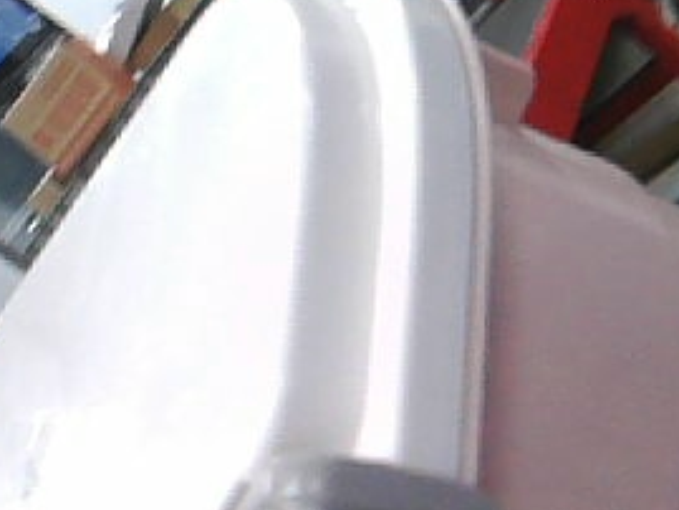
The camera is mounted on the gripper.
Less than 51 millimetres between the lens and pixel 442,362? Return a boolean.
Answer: false
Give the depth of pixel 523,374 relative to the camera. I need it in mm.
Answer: Approximately 140 millimetres.
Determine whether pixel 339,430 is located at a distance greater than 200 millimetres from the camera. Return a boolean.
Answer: false
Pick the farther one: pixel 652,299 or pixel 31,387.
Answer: I think pixel 31,387.
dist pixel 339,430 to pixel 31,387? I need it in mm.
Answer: Roughly 153 millimetres.
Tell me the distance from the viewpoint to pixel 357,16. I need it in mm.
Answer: 170 millimetres.
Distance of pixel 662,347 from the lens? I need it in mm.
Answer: 158 millimetres, roughly.
